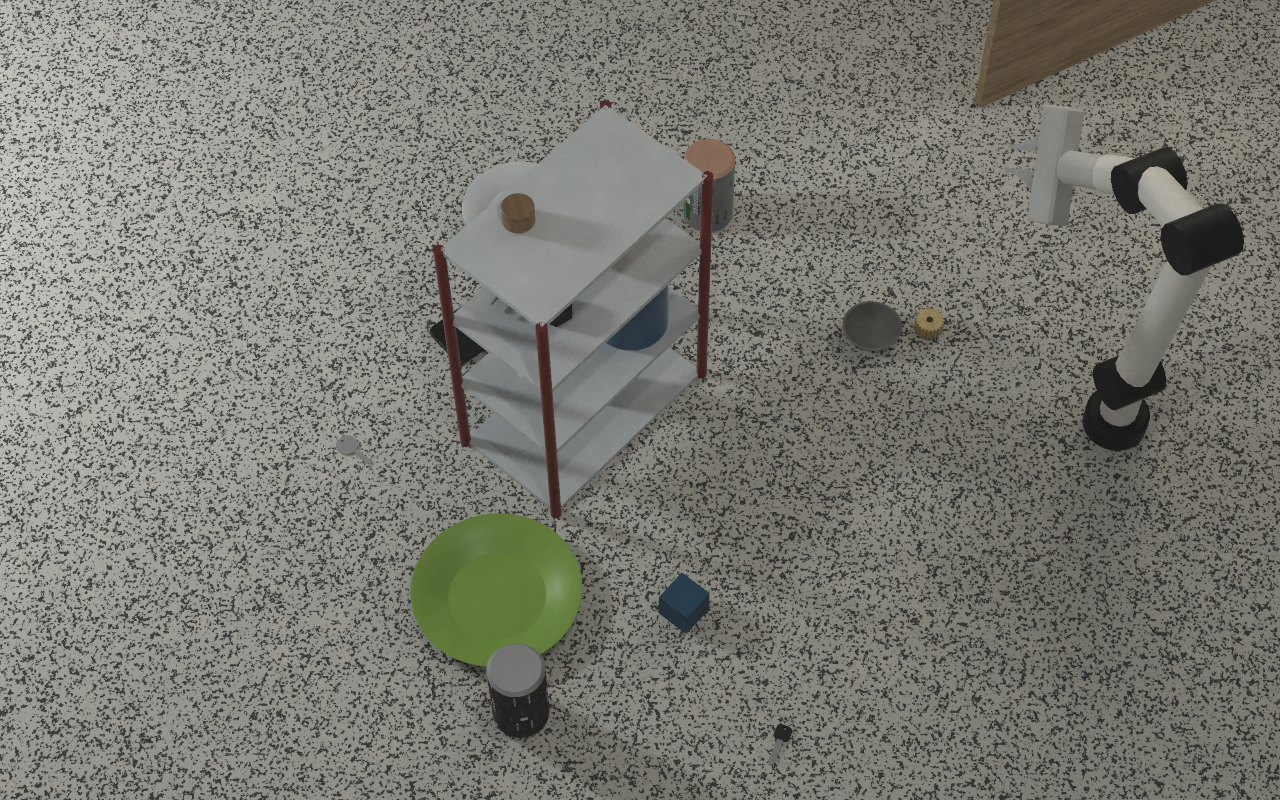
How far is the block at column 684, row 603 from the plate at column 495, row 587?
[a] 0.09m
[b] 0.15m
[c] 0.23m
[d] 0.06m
[c]

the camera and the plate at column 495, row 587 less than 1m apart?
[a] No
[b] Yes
[a]

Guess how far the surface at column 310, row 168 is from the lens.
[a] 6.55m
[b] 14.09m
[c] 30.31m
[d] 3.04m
[d]

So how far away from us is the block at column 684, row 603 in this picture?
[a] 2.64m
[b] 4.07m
[a]

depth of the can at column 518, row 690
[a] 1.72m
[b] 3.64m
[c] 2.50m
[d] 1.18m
[c]

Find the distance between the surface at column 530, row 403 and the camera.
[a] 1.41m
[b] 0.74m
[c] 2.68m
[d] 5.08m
[c]

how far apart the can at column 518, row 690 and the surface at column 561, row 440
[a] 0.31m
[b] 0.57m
[a]

